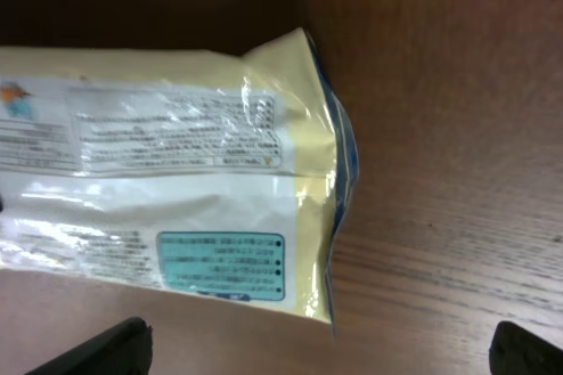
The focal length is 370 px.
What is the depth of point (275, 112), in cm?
14.3
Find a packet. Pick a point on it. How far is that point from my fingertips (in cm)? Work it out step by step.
Where the fingertips would meet: at (318, 339), depth ≈ 9.5 cm
Packet: at (166, 159), depth ≈ 15.8 cm
Ahead = object depth - fingertip depth = 15.8 - 9.5 = 6.3 cm
Right of the fingertips ≈ -6.5 cm
Down from the fingertips ≈ -5.4 cm
Straight-line distance = √(ahead² + right² + down²) = √(6.3² + (-6.5)² + (-5.4)²) = 10.5 cm
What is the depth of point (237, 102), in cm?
14.1
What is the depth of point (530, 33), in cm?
14.2
